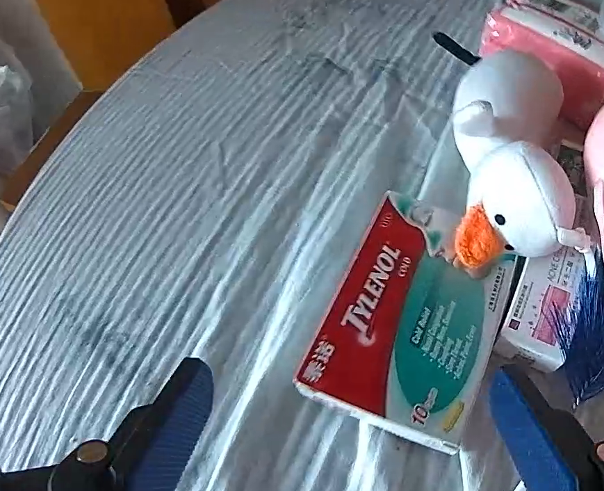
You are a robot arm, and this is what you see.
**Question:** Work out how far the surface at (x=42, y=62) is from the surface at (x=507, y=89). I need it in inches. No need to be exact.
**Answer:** 42 in

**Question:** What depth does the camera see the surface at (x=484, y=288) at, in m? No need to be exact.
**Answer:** 0.17 m

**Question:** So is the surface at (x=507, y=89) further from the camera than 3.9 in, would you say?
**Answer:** yep

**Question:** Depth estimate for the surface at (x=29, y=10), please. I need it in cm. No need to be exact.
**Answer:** 70 cm

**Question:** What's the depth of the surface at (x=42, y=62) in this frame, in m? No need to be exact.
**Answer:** 0.84 m

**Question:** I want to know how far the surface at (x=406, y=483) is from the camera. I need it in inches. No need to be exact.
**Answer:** 6 in

